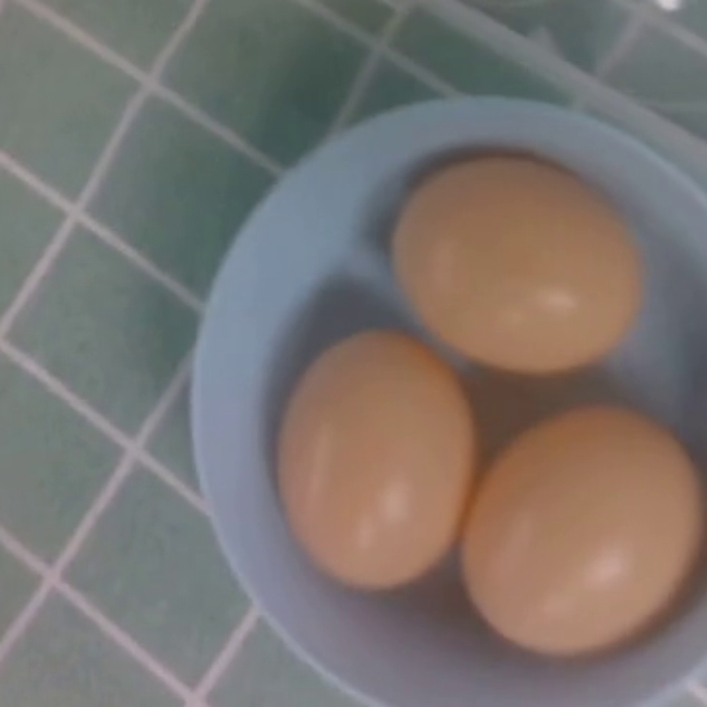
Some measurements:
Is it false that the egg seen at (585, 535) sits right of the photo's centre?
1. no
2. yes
1.
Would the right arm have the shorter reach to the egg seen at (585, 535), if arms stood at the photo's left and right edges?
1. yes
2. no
1.
